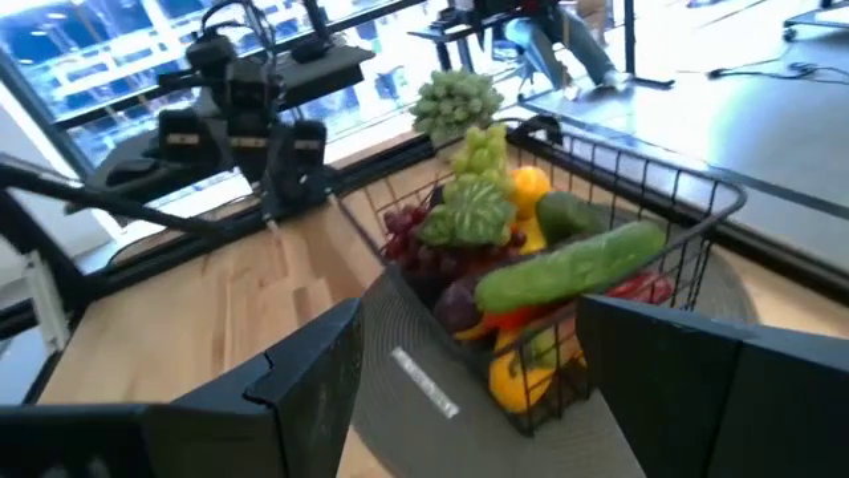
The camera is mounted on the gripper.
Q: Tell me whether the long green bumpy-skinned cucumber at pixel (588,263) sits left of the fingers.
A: Nope.
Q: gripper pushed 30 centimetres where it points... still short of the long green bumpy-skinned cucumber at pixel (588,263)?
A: Nope.
